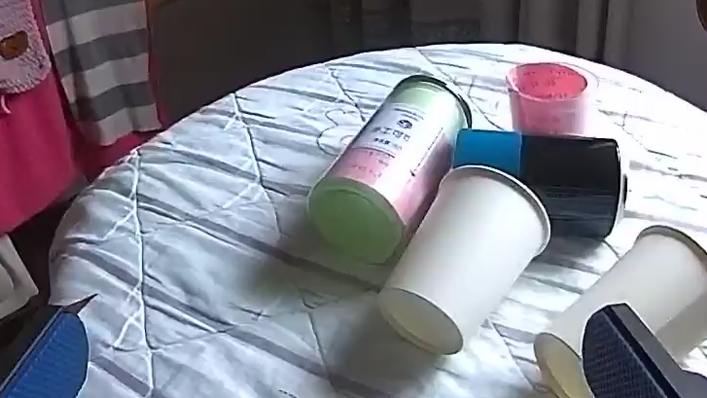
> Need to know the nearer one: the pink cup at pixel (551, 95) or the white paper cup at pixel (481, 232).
the white paper cup
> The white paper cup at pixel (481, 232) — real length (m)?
~0.103 metres
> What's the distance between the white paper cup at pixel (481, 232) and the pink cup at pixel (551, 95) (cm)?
~16.4 centimetres
